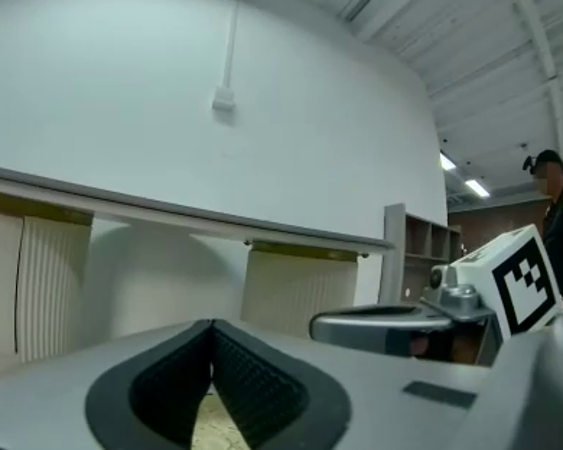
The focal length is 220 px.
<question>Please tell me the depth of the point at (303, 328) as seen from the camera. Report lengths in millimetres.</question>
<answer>That's 459 mm.</answer>
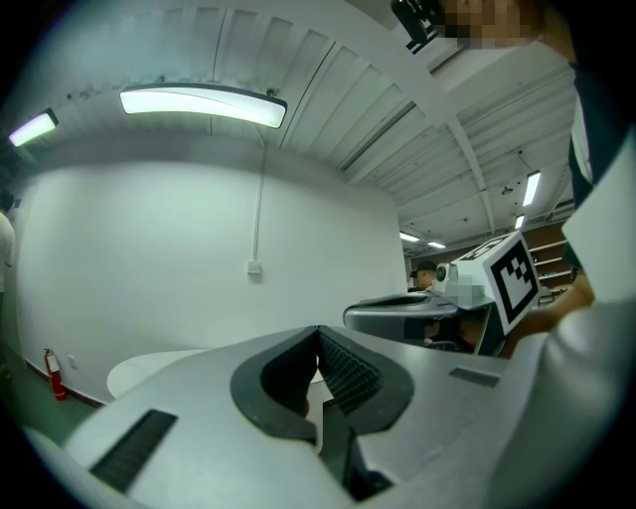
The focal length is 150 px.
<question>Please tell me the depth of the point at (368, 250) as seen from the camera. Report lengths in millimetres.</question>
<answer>That's 1684 mm.</answer>
